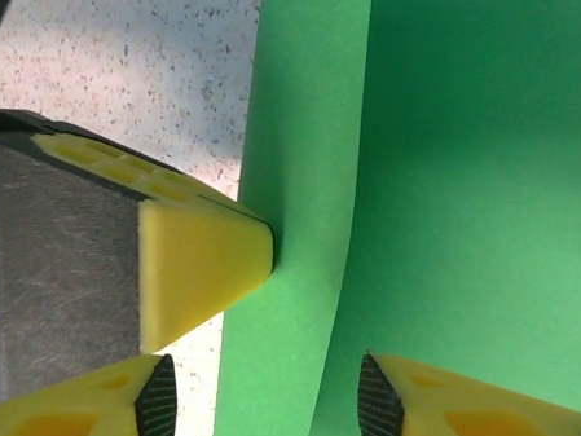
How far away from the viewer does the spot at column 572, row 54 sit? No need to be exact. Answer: That's 0.13 metres.
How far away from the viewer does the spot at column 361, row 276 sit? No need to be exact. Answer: That's 0.18 metres.
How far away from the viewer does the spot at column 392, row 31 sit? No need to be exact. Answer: That's 0.16 metres.
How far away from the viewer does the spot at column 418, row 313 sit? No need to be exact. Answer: That's 0.17 metres.
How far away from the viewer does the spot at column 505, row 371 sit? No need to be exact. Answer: That's 0.15 metres.
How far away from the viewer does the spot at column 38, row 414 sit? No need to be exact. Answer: That's 0.07 metres.
